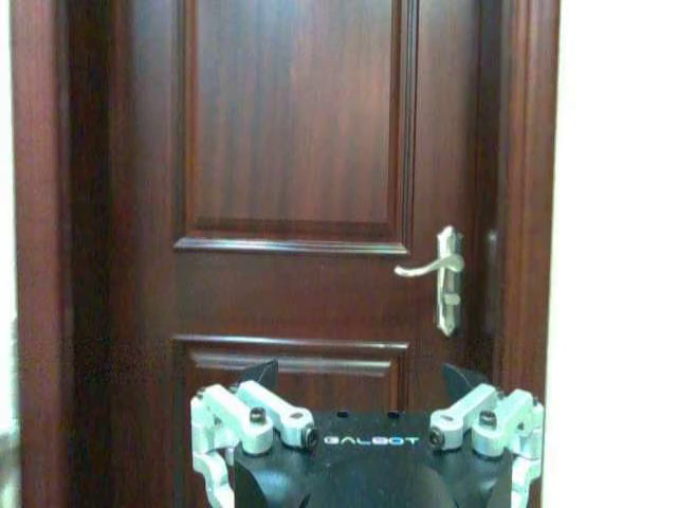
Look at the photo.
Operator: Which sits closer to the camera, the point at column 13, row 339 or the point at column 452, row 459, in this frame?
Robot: the point at column 452, row 459
